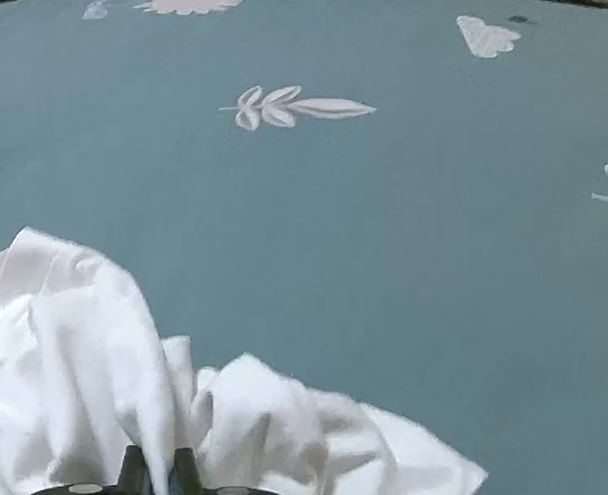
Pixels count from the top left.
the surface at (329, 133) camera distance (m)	0.45
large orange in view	No.
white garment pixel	(60, 399)
